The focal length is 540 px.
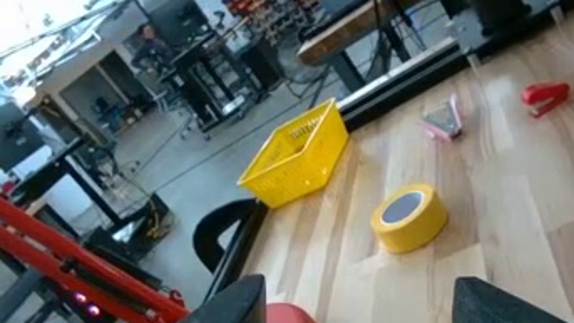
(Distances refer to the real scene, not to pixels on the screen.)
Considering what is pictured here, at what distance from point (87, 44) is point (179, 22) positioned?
0.83m

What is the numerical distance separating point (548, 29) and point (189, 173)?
15.414 ft

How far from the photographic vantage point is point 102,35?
5.10 meters

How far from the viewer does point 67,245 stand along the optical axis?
38.0 centimetres

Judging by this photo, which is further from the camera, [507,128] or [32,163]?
[32,163]

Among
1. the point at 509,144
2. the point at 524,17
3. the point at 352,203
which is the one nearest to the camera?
the point at 509,144

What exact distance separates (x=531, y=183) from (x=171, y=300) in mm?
285

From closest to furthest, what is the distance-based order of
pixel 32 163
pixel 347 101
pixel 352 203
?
pixel 352 203
pixel 347 101
pixel 32 163

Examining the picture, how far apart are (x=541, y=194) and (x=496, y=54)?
340 mm

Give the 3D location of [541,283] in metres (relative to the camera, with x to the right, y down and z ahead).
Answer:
(0.154, 0.074, 0.312)

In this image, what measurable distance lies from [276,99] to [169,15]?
1.22 m

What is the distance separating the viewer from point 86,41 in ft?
16.52

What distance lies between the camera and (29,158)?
422.9 cm

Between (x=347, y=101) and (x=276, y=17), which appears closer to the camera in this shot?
(x=347, y=101)

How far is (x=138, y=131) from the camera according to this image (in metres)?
5.14

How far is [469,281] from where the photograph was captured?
97mm

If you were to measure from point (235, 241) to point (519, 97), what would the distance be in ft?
1.18

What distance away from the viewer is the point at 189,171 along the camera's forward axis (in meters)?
5.21

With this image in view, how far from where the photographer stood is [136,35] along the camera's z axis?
5.14m

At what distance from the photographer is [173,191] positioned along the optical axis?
16.706 ft

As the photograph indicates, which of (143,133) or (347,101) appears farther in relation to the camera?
(143,133)

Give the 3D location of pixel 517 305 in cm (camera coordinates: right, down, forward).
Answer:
(3.8, 2.3, 8.4)

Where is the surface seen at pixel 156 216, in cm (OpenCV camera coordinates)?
(-104.7, 45.3, 442.8)
